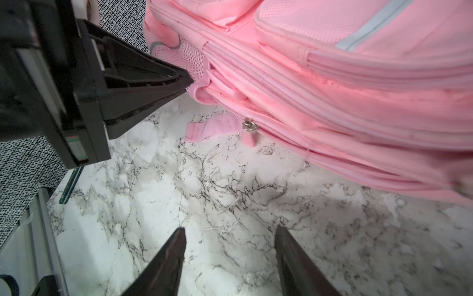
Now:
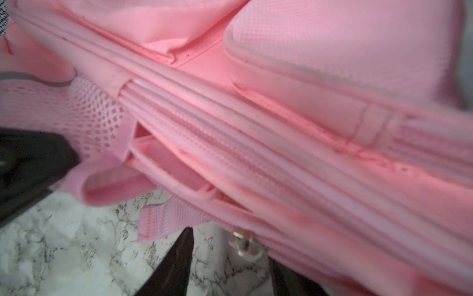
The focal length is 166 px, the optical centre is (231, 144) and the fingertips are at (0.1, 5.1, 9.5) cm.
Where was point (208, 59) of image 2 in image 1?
[246, 29]
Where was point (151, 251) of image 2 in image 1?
[201, 172]
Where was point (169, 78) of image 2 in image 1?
[224, 40]
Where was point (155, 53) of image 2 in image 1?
[219, 26]
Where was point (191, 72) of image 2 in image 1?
[235, 37]
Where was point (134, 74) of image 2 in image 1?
[209, 39]
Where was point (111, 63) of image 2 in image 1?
[199, 33]
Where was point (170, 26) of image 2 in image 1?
[227, 10]
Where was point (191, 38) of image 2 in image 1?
[238, 16]
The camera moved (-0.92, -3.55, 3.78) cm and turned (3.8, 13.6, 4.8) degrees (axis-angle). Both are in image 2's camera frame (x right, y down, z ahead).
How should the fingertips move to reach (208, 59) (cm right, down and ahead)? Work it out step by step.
In image 1: (246, 29)
Lens distortion: small, but non-square pixels can throw off triangulation
Depth by eye ≈ 8.7 cm
Right of the camera ≈ -1.2 cm
Down from the camera ≈ -4.2 cm
Offset = (right, down, depth) - fingertips = (-1.2, -4.2, 8.7) - (0.1, 5.1, 9.5) = (-1.3, -9.3, -0.8) cm
Between the fingers? no
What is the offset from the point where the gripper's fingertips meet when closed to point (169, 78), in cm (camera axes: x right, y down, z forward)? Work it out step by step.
In image 1: (224, 40)
Lens distortion: small, but non-square pixels can throw off triangulation
Depth by eye ≈ 7.6 cm
Right of the camera = (x - centre x) * depth / focal length = (169 - 231) * 7.6 / 166 = -2.8 cm
Down from the camera = (y - centre y) * depth / focal length = (78 - 144) * 7.6 / 166 = -3.0 cm
Offset = (right, down, depth) - fingertips = (-2.8, -3.0, 7.6) - (0.1, 5.1, 9.5) = (-2.9, -8.1, -1.9) cm
Between the fingers? no
